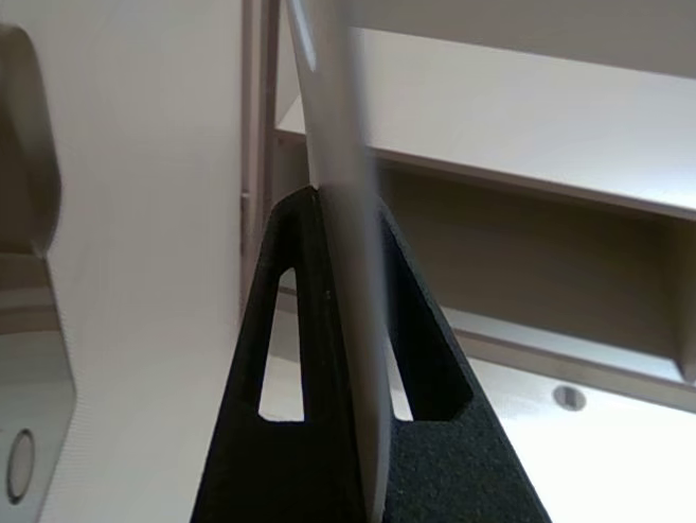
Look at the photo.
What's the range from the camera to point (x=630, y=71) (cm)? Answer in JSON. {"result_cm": 128.6}
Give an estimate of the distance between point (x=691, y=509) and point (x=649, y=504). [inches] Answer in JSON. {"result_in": 2.3}
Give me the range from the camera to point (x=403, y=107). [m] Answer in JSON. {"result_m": 1.174}
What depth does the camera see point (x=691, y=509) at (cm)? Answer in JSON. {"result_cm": 110.7}
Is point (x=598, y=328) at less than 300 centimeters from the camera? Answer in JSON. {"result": true}
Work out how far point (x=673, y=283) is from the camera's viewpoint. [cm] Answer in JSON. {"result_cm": 128.9}
